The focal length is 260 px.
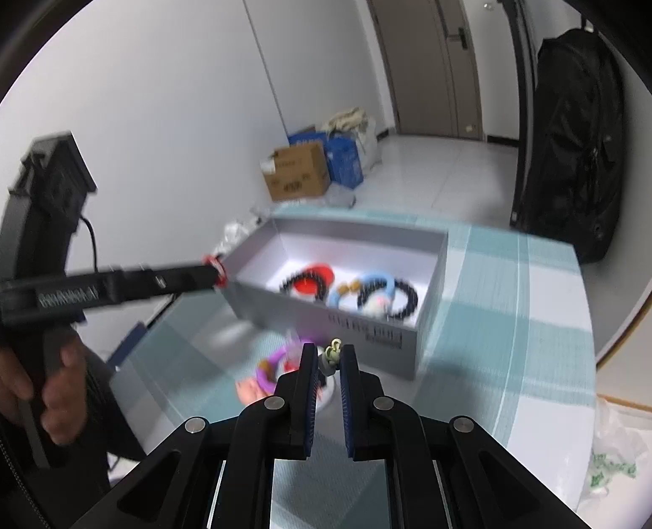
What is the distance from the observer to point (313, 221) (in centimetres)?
24.7

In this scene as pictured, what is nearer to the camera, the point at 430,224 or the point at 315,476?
the point at 315,476

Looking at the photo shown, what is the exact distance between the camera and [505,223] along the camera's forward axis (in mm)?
910

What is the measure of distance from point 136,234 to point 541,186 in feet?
3.79

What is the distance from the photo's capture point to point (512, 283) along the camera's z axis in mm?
198

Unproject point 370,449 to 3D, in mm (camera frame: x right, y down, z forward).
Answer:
(13, 53, 61)

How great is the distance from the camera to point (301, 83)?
124.6cm

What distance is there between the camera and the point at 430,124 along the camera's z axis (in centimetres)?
200.1

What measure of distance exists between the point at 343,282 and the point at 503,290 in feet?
0.51

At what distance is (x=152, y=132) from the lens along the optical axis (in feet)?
2.34

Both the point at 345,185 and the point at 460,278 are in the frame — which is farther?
the point at 345,185

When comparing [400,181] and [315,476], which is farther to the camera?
[400,181]

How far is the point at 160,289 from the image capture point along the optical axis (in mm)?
120

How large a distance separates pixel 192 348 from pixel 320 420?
153 mm

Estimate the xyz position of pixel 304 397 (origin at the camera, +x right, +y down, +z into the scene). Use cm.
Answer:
(-0.7, 4.4, 7.7)

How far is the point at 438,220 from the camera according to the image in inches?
12.00

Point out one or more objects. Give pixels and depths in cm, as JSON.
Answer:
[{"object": "small pale flower charm", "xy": [332, 354], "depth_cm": 12.0}]

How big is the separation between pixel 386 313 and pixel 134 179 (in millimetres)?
964
